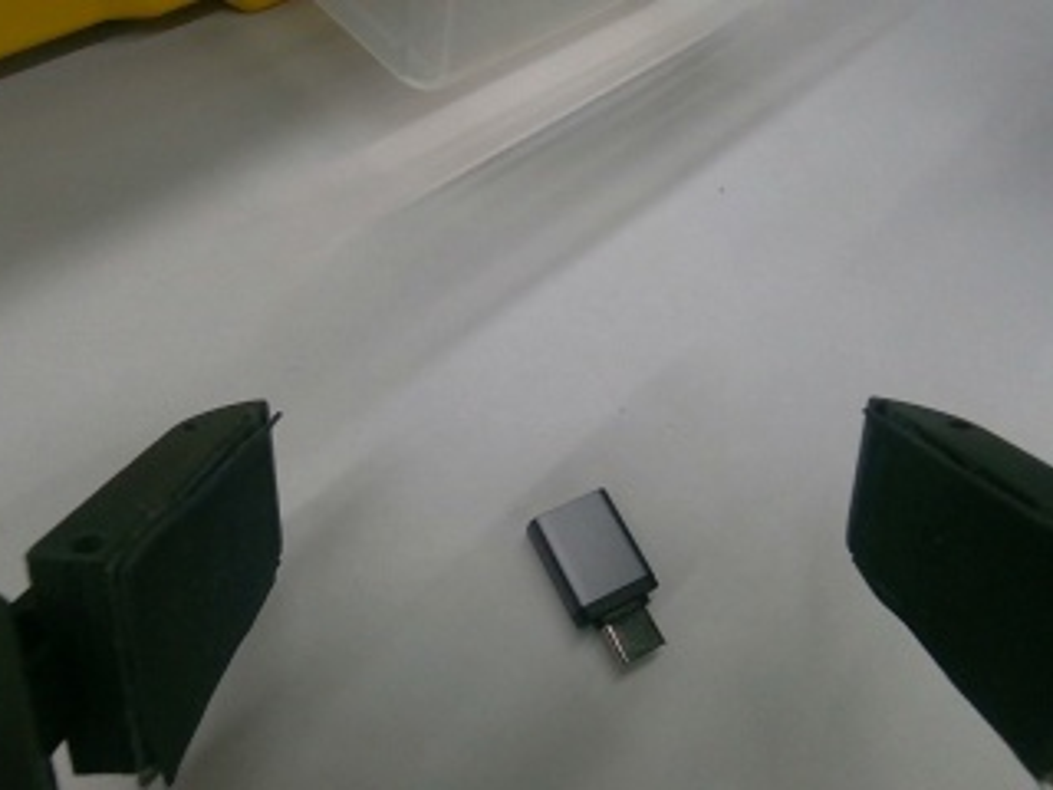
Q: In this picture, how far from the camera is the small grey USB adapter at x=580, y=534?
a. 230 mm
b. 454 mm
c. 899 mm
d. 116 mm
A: d. 116 mm
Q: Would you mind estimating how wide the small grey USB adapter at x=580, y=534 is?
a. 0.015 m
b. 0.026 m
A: a. 0.015 m
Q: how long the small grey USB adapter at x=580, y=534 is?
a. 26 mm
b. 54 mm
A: a. 26 mm
